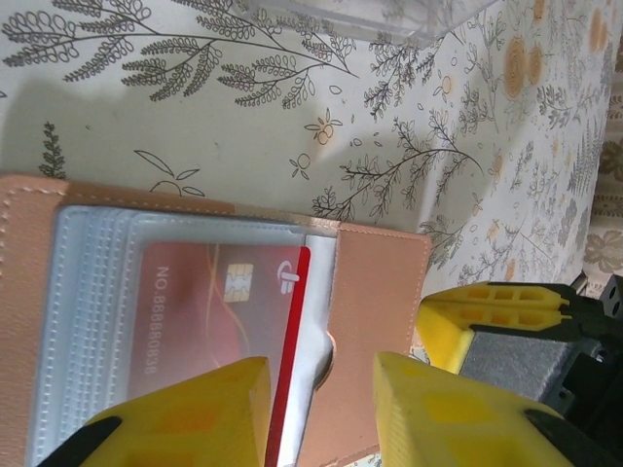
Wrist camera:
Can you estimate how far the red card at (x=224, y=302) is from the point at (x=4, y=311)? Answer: A straight line from the point at (x=4, y=311) to the red card at (x=224, y=302) would be 0.050 metres long.
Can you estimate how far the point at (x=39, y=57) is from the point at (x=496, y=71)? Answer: A straight line from the point at (x=496, y=71) to the point at (x=39, y=57) would be 0.245 metres long.
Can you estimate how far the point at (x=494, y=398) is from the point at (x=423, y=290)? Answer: A straight line from the point at (x=423, y=290) to the point at (x=494, y=398) would be 0.156 metres long.
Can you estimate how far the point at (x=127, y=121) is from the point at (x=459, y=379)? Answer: A straight line from the point at (x=459, y=379) to the point at (x=127, y=121) would be 0.097 metres long.
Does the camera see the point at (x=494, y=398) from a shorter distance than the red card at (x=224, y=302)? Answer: Yes
